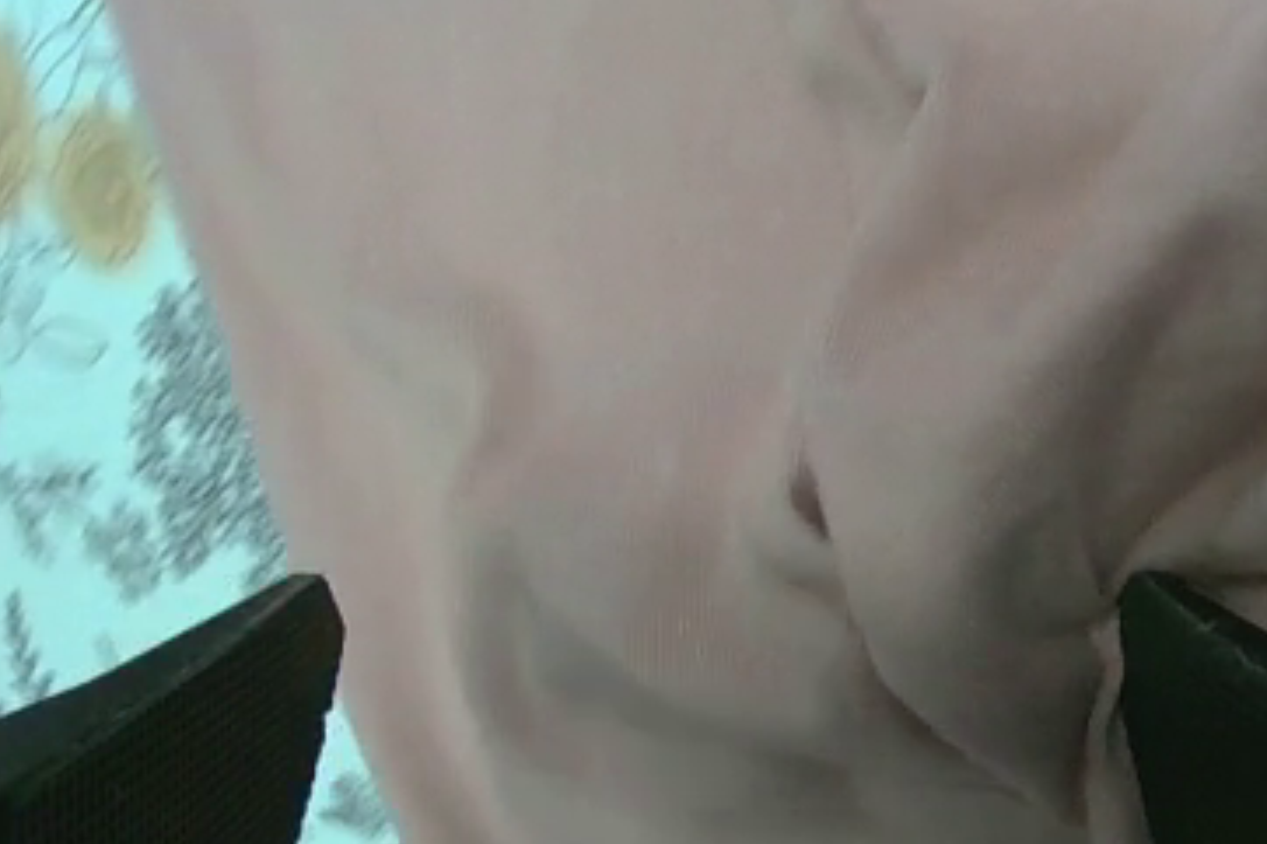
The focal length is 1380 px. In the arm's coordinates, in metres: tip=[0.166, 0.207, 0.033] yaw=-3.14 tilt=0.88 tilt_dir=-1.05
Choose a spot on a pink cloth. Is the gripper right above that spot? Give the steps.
Pink cloth: pixel (869, 117)
Spot straight below the gripper: (790, 580)
Gap right in the picture ≈ 0.004 m
Gap up in the picture ≈ 0.054 m
Picture right, in the arm's axes = (cos(yaw), sin(yaw)) = (cos(-3.14), sin(-3.14)) = (-1.000, -0.002)
Picture up, in the arm's axes = (-sin(yaw), cos(yaw)) = (0.002, -1.000)
Move = gap right × picture right + gap up × picture up = 0.004 × (-1.000, -0.002) + 0.054 × (0.002, -1.000) = (-0.004, -0.054) m
Target = tip + move = (0.166, 0.207) + (-0.004, -0.054) = (0.162, 0.153) m
Distance to move = √((-0.004)² + (-0.054)²) = 0.054 m
Lined up (within 0.02 m)? 0.054 ≥ 0.02, so no
